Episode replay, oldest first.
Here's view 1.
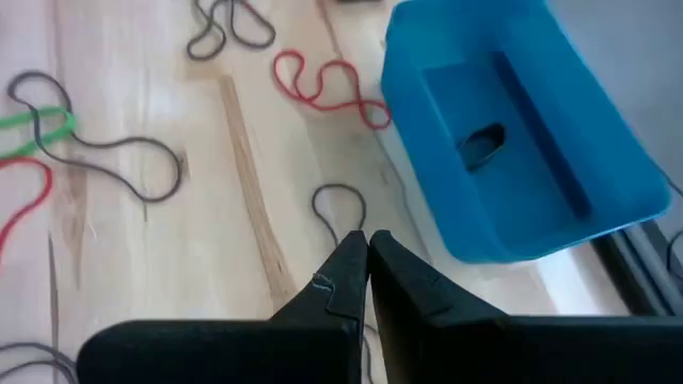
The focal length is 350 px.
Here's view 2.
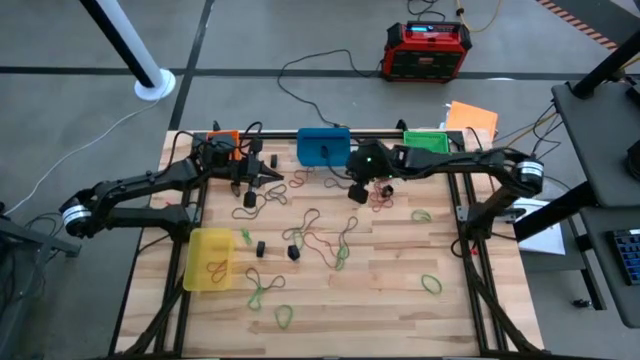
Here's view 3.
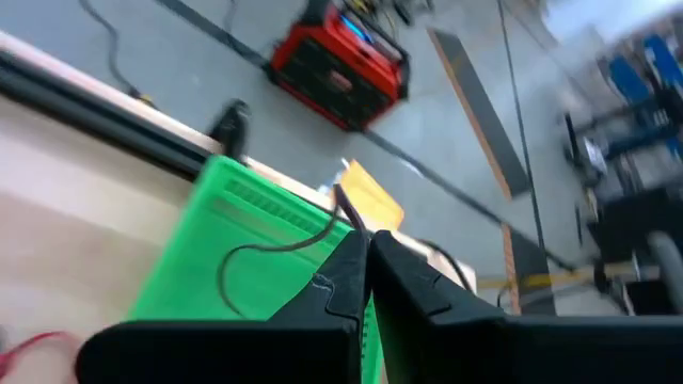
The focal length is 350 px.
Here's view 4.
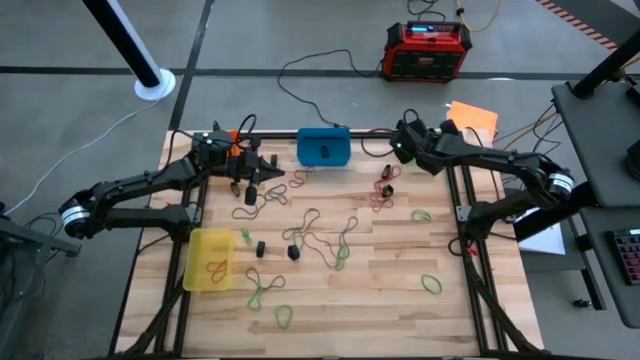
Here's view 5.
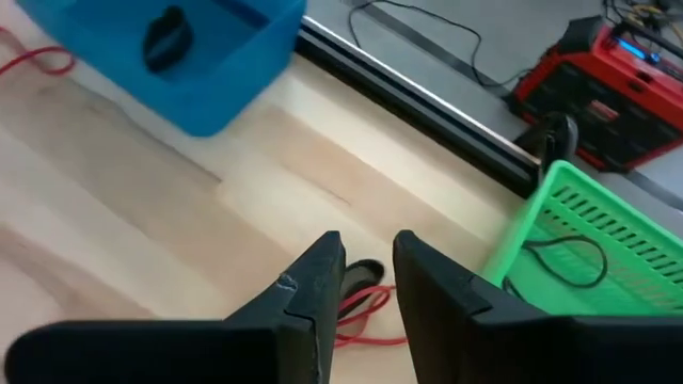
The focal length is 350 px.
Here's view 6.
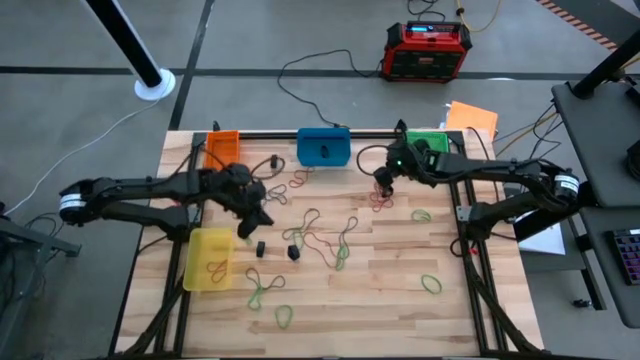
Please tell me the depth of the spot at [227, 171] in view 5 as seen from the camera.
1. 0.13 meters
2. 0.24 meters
2

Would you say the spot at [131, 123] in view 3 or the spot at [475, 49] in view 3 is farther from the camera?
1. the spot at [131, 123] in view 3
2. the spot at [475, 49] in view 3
2

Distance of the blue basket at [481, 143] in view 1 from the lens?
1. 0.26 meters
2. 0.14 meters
1

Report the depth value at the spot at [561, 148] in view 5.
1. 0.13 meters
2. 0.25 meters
2

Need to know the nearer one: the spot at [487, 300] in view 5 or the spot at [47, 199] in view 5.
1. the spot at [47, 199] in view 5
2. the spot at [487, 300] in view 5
2

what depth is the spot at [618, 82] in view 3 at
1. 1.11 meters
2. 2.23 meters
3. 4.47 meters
3

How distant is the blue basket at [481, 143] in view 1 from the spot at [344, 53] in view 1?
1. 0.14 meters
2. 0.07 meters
1

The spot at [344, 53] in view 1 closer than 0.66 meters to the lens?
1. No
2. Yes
2

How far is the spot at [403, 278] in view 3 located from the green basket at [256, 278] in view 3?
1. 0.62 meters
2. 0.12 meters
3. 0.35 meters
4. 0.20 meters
4

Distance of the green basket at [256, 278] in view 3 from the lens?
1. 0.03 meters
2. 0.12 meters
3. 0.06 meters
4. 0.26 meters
4

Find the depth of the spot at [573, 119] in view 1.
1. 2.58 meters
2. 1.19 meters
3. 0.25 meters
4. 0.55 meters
3

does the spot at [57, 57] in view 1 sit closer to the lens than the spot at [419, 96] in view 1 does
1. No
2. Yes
1

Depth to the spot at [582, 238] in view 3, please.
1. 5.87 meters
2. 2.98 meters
2

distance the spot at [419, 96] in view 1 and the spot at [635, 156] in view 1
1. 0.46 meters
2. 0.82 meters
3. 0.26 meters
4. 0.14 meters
4

